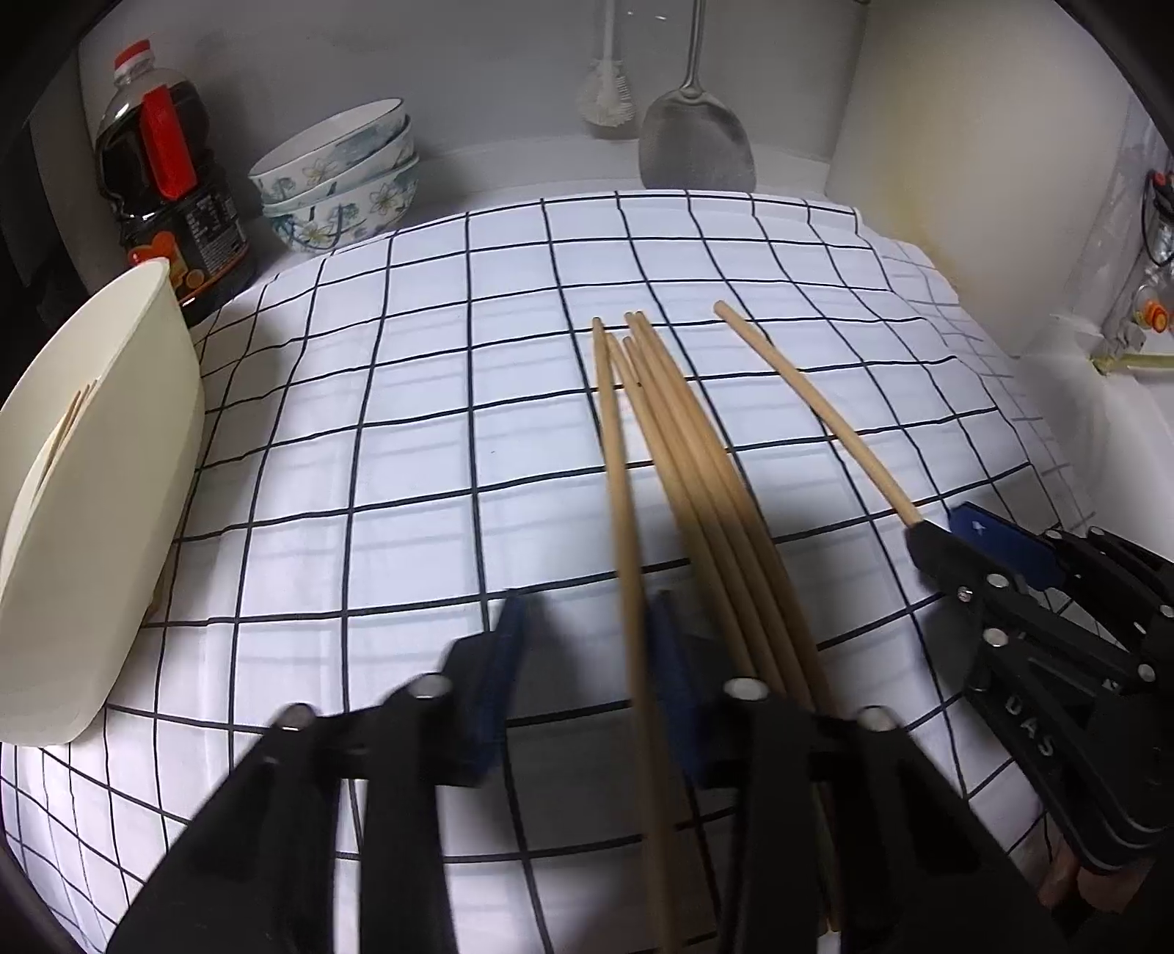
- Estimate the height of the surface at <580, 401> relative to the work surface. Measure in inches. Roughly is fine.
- Its height is 0 inches.
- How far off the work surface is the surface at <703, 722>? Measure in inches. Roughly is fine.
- It's 2 inches up.
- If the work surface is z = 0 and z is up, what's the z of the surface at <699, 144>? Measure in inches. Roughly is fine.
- It's 2 inches up.
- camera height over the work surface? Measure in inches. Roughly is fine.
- It's 5 inches up.
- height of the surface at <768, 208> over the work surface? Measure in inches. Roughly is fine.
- Its height is 1 inch.
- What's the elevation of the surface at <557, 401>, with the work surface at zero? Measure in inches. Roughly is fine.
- It's 0 inches up.
